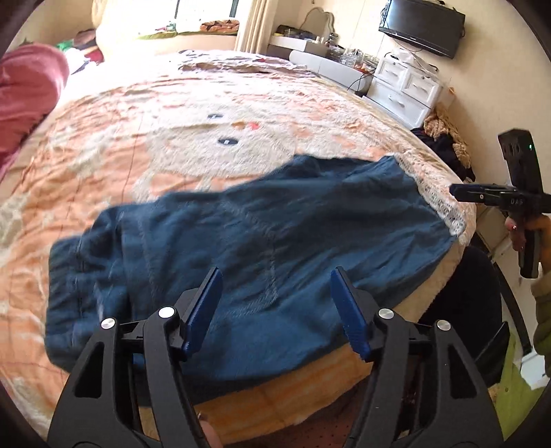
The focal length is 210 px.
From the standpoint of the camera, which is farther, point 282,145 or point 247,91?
point 247,91

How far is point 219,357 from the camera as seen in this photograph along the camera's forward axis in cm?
10.0

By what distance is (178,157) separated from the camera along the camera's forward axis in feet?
0.844

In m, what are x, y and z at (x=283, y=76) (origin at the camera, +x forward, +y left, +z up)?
(0.755, -0.036, 0.609)

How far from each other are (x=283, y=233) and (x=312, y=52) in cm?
241.5

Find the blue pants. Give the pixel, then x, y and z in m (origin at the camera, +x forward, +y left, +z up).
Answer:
(258, 235), at (0.169, 0.013, -0.012)

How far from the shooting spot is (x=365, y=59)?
1.425 meters

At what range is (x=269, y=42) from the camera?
2137mm

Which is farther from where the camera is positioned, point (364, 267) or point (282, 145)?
point (282, 145)

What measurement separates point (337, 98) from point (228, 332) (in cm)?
80.7

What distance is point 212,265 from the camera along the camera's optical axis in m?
0.137

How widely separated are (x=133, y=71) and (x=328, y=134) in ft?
3.169

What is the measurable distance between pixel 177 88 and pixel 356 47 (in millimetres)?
2120

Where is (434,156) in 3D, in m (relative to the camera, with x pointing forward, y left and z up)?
(0.534, -0.526, 0.208)

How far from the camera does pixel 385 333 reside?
0.203 feet

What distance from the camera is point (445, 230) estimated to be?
25.1 centimetres

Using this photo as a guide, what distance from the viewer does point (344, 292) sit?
92 millimetres

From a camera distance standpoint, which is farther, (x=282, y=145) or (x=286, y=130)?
(x=286, y=130)
